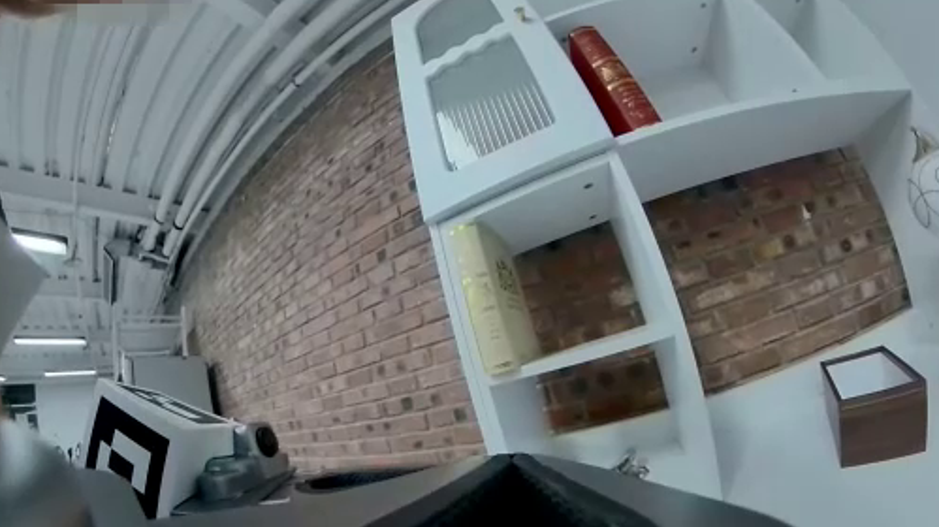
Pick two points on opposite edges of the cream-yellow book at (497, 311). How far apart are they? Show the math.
Actual size ≈ 22.0 cm
Endpoints: (471, 222), (515, 370)
Size in the image = √((515 − 471)² + (370 − 222)²) = 154 px
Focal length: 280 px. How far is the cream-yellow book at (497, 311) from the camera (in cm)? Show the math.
Distance = focal length × actual size ÷ size in the image = 280 × 22.0 ÷ 154 = 40.0 cm
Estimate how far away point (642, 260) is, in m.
0.38
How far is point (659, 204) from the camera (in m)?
0.61
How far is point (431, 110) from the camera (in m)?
0.44
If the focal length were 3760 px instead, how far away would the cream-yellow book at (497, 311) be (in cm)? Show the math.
Distance = focal length × actual size ÷ size in the image = 3760 × 22.0 ÷ 154 = 537.1 cm
